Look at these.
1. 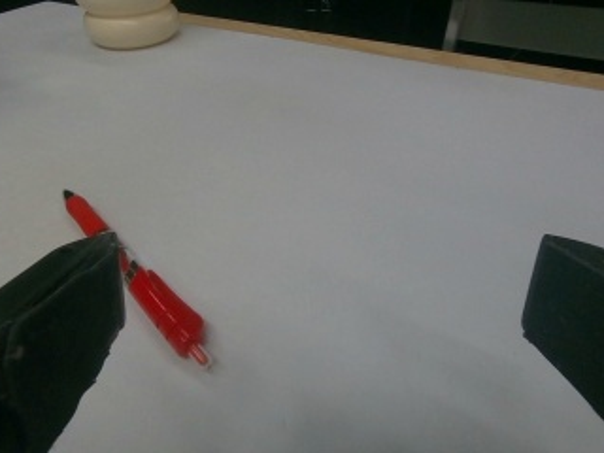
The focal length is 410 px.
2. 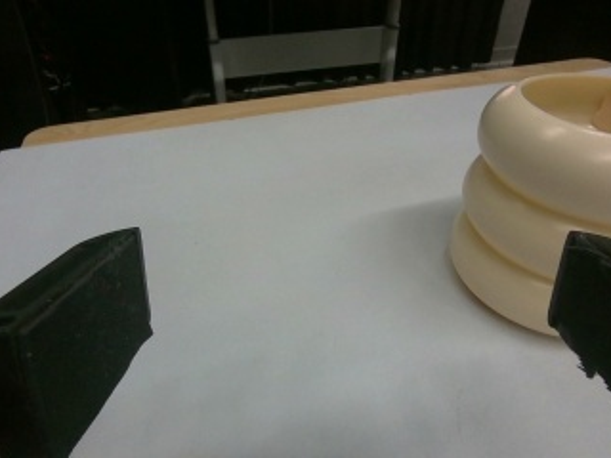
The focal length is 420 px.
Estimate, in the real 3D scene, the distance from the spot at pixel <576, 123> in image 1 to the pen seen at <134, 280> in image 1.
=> Approx. 31.0 centimeters.
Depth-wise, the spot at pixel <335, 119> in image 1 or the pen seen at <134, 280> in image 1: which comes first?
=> The pen seen at <134, 280> in image 1.
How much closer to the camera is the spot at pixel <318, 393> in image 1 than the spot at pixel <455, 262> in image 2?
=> 7.1 centimeters.
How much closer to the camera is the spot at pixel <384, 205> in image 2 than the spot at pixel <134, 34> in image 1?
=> 12.8 centimeters.
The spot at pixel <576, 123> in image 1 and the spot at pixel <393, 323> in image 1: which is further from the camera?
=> The spot at pixel <576, 123> in image 1.
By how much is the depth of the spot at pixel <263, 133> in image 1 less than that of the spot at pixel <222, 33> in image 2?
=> 142.1 centimeters.
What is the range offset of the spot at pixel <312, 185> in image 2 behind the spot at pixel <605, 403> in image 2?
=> Approx. 13.7 centimeters.
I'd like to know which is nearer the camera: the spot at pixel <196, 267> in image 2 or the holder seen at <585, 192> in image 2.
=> The holder seen at <585, 192> in image 2.
